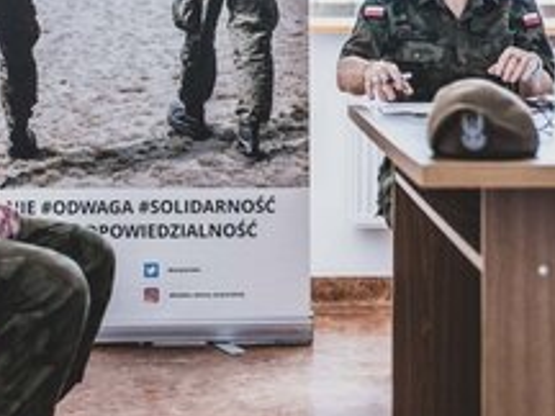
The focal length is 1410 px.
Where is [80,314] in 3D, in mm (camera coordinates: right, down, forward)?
(-304, 164, 2233)

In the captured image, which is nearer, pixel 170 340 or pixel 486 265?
pixel 486 265

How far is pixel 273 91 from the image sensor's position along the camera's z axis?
3.90 m

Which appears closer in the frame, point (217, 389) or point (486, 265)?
point (486, 265)

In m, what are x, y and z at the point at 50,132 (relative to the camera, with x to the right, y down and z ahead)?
(-0.62, -0.21, 3.91)

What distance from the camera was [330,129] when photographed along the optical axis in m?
4.52

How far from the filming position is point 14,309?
2.20 metres

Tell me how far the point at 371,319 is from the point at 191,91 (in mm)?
1011

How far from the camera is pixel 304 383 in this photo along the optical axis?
3618mm

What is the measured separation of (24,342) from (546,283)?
861 millimetres

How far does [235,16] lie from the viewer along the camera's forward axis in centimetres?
387

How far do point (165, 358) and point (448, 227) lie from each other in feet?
6.07

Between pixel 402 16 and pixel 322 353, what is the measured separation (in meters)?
0.99

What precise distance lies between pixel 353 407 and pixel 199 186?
0.84 metres

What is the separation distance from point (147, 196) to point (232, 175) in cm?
24

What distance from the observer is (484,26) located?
11.8ft

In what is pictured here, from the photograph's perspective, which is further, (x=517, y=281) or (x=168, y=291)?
(x=168, y=291)

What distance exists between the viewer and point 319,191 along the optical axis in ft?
15.0

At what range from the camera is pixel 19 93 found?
390 centimetres

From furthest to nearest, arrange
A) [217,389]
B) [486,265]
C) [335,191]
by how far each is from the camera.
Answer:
[335,191] > [217,389] > [486,265]

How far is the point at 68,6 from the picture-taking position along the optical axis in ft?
12.7

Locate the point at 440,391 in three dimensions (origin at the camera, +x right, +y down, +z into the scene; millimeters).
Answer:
(354, 396, 3063)

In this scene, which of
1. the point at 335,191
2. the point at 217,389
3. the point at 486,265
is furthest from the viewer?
the point at 335,191
